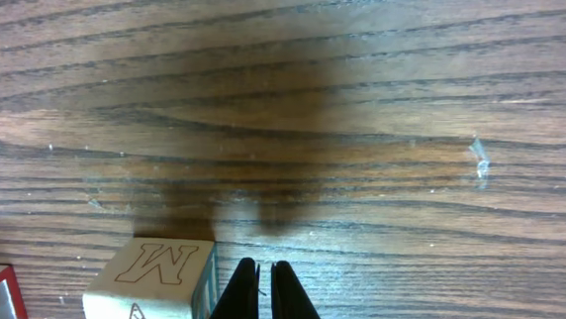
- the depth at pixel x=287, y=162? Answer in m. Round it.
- ~0.10 meters.
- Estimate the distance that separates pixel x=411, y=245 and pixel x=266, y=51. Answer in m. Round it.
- ~0.08 meters.
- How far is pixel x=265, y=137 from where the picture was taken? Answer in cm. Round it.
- ~10 centimeters.
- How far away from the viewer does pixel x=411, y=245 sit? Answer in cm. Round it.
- ~11 centimeters.
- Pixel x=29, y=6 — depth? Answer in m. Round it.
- ~0.09 meters.
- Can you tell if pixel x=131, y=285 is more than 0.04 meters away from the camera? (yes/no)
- Yes.
